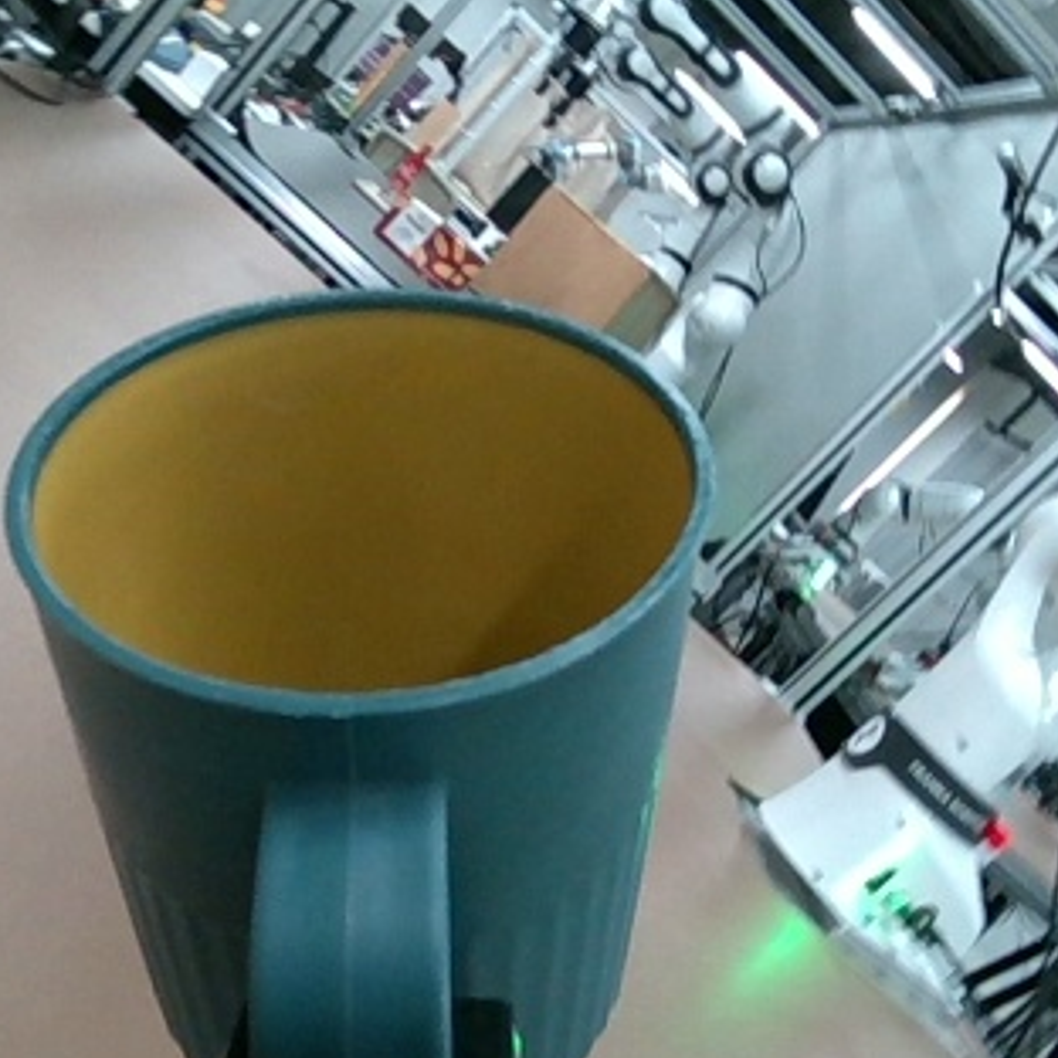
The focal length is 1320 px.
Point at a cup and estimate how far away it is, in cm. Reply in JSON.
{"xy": [350, 544], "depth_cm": 19.2}
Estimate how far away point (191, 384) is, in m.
0.17
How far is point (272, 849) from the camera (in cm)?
11.8
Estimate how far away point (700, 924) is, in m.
0.81
